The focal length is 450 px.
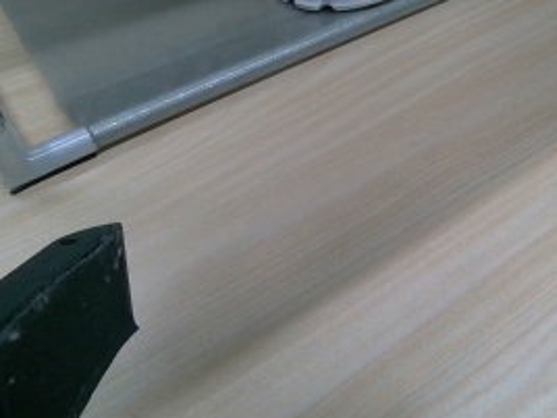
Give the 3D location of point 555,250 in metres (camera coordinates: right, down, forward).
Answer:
(0.110, 0.016, 0.171)

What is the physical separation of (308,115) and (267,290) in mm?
86

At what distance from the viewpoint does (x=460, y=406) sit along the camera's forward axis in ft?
0.460

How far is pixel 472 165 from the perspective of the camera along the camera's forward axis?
0.631 feet

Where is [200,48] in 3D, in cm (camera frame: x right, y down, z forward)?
(-3.7, -7.8, 22.3)

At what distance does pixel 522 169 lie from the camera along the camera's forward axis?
0.191m

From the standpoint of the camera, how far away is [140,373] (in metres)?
0.145

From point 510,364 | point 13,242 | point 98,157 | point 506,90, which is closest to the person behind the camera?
point 510,364

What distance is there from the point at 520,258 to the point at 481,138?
0.061 meters

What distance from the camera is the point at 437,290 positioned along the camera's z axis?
16.1 cm

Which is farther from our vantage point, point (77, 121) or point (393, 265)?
point (77, 121)

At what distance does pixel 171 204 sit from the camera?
17.9cm

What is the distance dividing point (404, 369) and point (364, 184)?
7.5 centimetres

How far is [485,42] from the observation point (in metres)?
0.237

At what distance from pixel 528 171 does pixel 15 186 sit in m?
0.211

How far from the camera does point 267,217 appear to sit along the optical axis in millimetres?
177

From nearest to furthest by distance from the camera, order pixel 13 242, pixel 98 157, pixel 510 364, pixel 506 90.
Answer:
pixel 510 364 < pixel 13 242 < pixel 98 157 < pixel 506 90

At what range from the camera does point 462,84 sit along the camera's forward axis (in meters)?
0.219

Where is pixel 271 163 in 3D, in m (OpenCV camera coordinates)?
(-0.003, -0.019, 0.191)

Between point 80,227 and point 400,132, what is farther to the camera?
point 400,132

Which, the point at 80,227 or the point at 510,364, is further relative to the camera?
the point at 80,227

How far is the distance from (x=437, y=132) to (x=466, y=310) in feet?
0.278

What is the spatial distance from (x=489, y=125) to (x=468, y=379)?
0.388 ft
